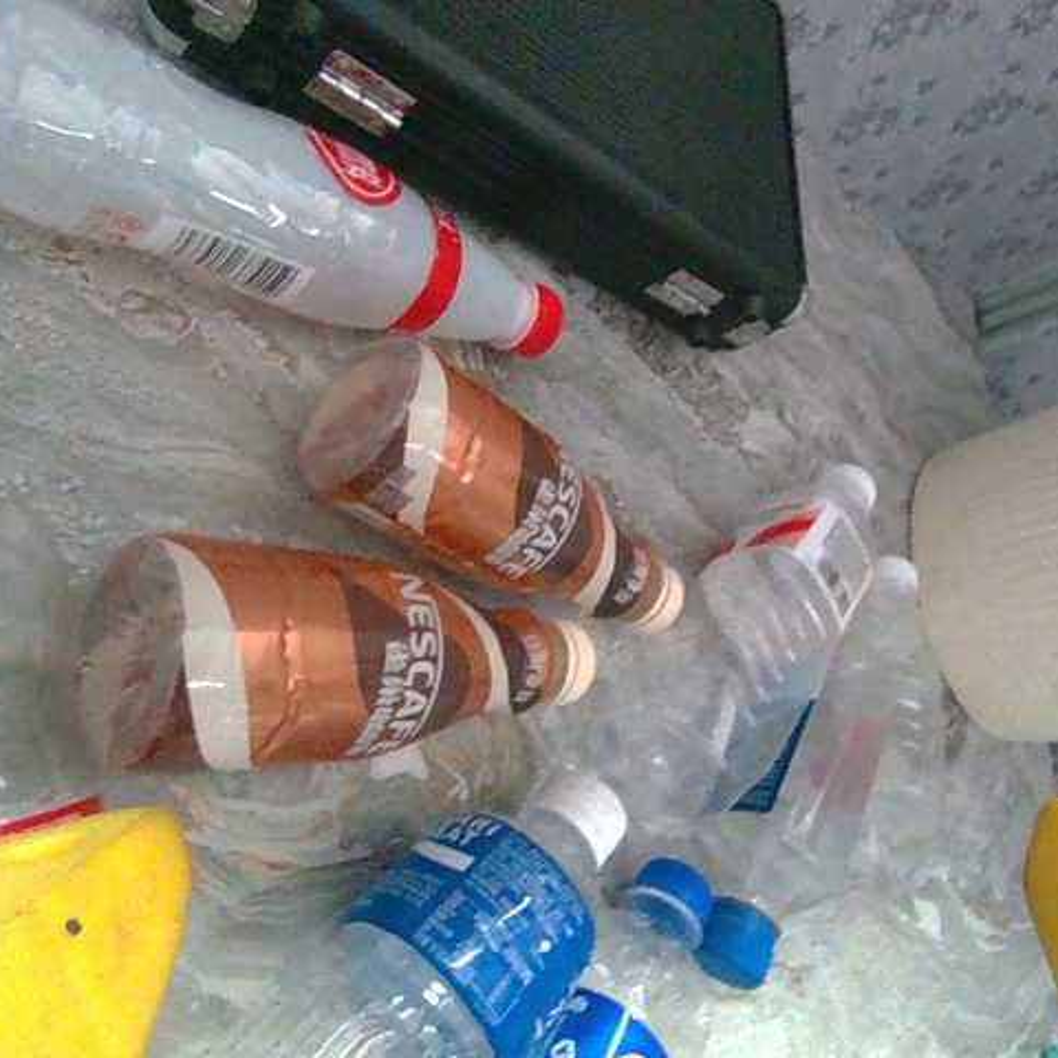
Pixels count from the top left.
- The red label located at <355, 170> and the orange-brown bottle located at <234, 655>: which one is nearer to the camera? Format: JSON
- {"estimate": "orange-brown bottle"}
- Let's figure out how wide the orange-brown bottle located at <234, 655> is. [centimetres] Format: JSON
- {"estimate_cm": 5.3}
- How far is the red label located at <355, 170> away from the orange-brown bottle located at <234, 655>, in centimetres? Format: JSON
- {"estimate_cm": 15.8}
